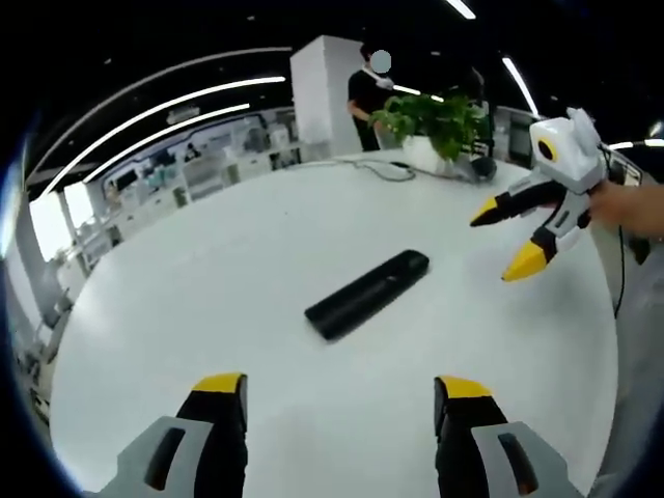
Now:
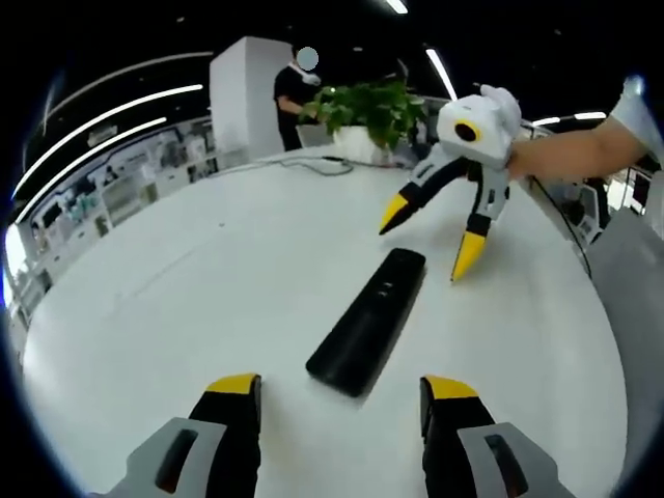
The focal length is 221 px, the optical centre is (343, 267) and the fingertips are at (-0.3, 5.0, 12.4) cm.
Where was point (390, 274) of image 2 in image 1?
[393, 270]
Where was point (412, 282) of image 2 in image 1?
[411, 279]
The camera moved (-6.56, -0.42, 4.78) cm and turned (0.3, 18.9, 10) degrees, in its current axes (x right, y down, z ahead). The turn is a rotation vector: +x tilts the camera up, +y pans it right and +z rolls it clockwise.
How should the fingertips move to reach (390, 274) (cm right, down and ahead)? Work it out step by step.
Same point in image 1: (393, 270)
Lens distortion: small
Corrected for the turn = (393, 270) rotated by (-0.3, -18.9, -10) degrees = (319, 269)
Disparity in x = 319 - 390 = -71 px
Pixels from centre = 319 - 343 = -24 px
Depth = (focal length * move right - pixels from centre * move ahead) / disparity = (221 * (-6.56) - (-24) * 4.78) / (-71) = (-1449.76 - (-114.72)) / (-71) = -1335.04 / (-71) = 18.8 cm
Right of the camera = (x - centre x) * depth / focal length = (390 - 343) * 18.8 / 221 = 4.0 cm
Down from the camera = (y - centre y) * depth / focal length = (274 - 267) * 18.8 / 221 = 0.6 cm
From the fingertips = (right, down, depth) - fingertips = (4.0, 0.6, 18.8) - (-0.3, 5.0, 12.4) = (4.3, -4.4, 6.4) cm
If I closed now, would that point be between the fingertips? no
